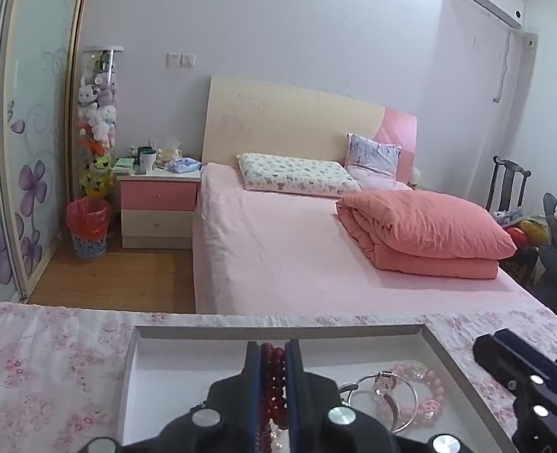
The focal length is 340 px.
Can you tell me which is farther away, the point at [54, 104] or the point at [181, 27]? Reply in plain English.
It's the point at [181, 27].

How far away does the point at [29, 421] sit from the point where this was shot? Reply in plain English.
It's 0.6 feet away.

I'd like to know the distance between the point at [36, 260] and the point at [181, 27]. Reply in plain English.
Straight line: 5.1 feet.

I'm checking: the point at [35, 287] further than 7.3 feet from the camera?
no

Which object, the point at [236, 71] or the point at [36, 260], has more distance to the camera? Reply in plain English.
The point at [236, 71] is farther.

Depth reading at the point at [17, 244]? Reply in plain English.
It's 3.9 feet away.

